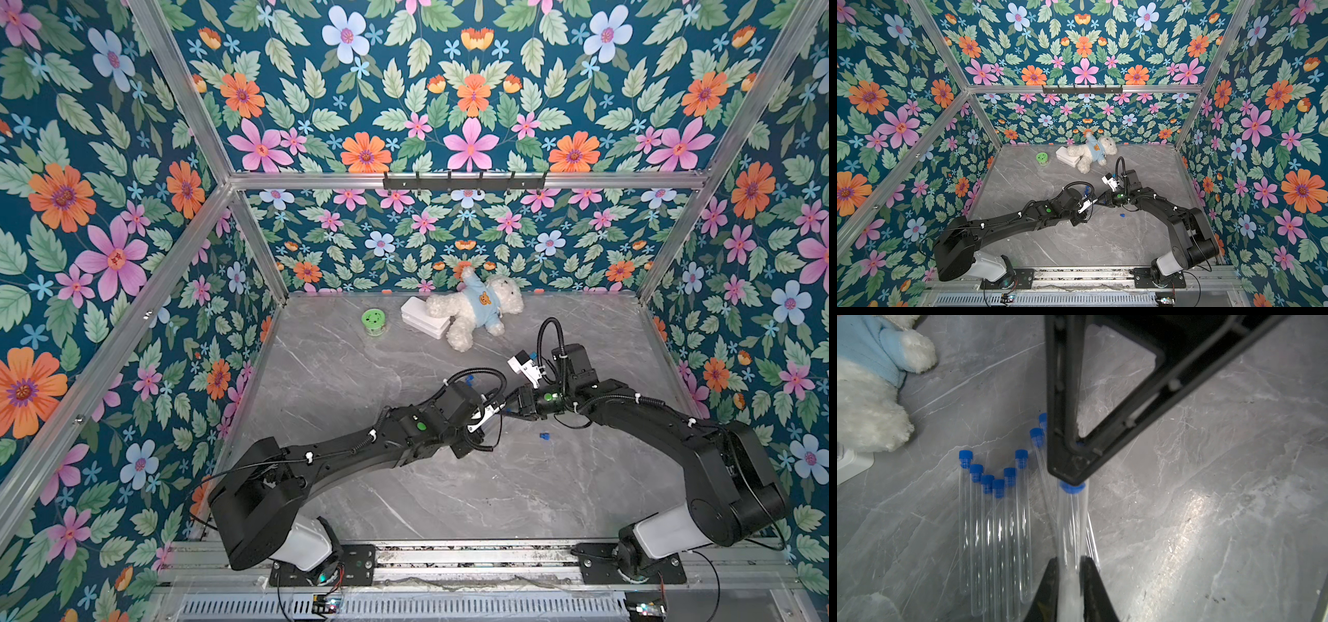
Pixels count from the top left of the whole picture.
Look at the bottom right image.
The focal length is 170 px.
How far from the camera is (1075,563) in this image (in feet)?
0.266

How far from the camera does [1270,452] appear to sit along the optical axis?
184 mm

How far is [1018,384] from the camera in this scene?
24.8 centimetres

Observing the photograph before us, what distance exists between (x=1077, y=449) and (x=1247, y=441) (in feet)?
0.725

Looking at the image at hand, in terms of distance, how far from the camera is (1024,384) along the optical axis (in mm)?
246

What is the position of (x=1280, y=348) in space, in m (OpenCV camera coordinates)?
(0.244, -0.135, 0.205)

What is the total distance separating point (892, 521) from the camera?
22.8cm

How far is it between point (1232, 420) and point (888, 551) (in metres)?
0.447

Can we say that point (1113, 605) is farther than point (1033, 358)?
No

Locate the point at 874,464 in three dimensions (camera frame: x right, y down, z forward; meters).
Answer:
(-0.300, -0.006, 0.253)

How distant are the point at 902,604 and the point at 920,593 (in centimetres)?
2.5

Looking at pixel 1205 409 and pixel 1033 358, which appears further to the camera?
pixel 1033 358

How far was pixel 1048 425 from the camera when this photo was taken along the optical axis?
0.234 feet

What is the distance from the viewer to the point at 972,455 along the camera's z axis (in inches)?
9.04

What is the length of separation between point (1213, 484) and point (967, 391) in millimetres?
343

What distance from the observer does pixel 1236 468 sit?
0.607 feet

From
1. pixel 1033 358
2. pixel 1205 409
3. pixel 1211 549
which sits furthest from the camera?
pixel 1033 358
